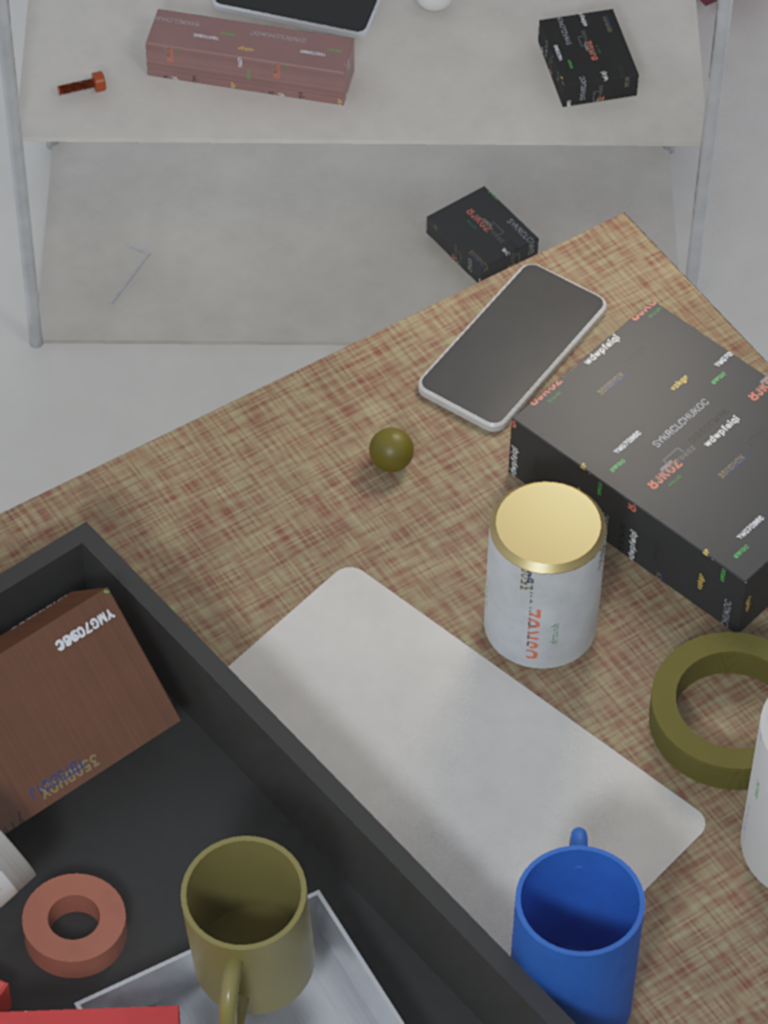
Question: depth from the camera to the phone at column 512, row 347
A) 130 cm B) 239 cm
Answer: B

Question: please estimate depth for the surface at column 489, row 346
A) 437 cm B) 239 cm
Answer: B

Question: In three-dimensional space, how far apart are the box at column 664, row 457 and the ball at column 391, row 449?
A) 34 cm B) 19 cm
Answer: B

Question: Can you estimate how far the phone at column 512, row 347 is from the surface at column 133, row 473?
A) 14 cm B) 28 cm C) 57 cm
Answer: B

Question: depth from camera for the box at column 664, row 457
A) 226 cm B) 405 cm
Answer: A

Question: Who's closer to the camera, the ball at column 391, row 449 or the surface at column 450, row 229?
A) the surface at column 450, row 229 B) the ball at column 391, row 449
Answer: B

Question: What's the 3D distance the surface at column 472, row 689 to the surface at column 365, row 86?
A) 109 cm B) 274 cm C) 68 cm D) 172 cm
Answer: A

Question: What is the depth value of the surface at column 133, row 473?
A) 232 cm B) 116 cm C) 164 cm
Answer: A

